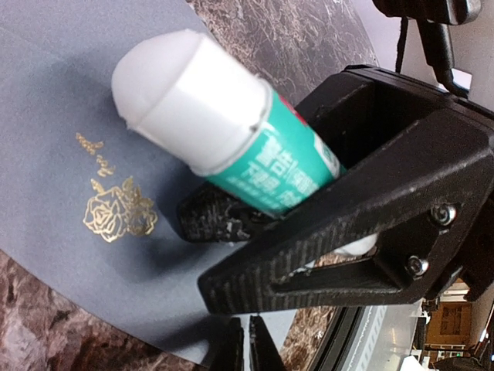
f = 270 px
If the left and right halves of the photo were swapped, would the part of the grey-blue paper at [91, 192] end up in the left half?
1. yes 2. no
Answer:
2
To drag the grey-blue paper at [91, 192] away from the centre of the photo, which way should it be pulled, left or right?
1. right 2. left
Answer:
2
